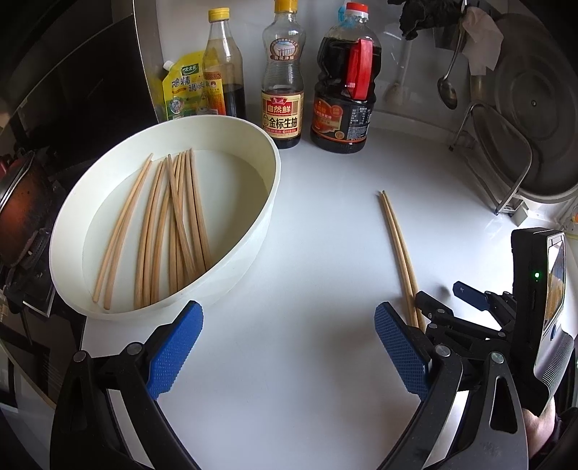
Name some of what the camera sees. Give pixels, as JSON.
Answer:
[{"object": "white basin", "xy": [264, 224]}]

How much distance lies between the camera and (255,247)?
18.0 centimetres

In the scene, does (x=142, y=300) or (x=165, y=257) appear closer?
(x=142, y=300)

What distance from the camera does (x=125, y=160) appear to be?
0.842ft

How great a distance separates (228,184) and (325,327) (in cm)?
19.7

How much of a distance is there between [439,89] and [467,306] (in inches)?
15.10

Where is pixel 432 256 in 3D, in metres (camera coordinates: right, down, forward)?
(0.183, 0.019, 0.239)

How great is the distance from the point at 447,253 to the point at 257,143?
0.283 m

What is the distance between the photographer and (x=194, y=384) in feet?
0.511

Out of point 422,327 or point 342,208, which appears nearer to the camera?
point 422,327

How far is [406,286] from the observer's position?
0.213 metres

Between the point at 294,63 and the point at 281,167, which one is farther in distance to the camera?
the point at 281,167

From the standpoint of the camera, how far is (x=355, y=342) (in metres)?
0.184

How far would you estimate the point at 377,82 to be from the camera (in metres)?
0.343

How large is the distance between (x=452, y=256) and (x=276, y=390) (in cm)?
26.6

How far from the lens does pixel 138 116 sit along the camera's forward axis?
30.6cm

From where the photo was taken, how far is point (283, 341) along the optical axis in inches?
7.26

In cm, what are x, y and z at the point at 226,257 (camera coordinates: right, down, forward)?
(-4.1, 1.1, 13.9)
